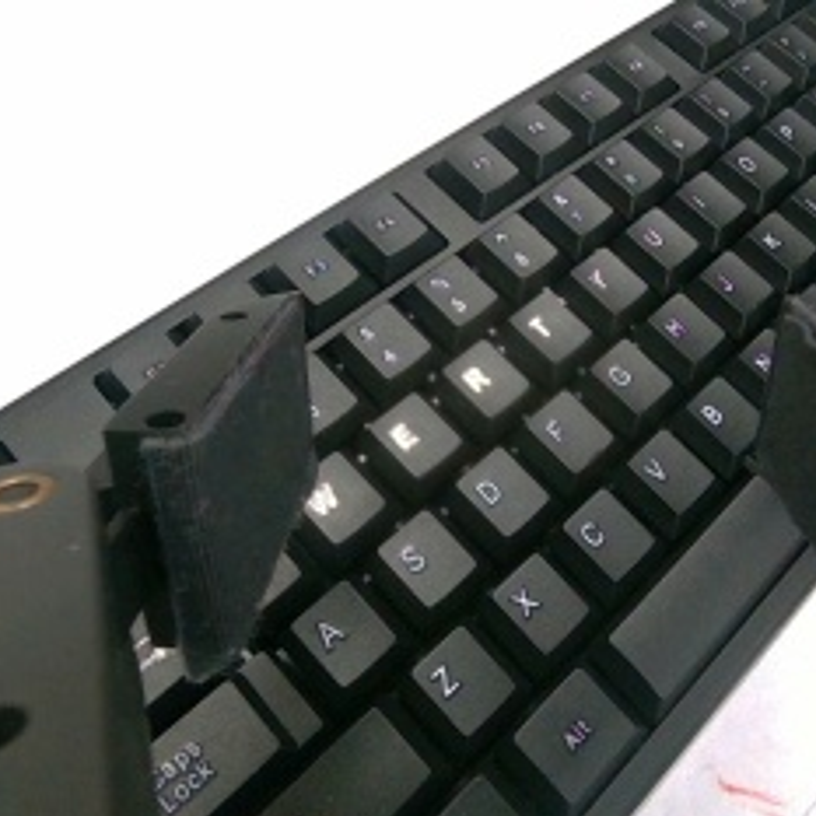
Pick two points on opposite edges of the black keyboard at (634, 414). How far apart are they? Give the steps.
Real size ≈ 13.1 cm
Edge pixels: (461, 131), (770, 636)
Size in the image = √((770 − 461)² + (636 − 131)²) = 592 px
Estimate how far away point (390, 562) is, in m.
0.134
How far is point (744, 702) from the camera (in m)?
0.148
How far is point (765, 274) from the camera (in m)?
0.179
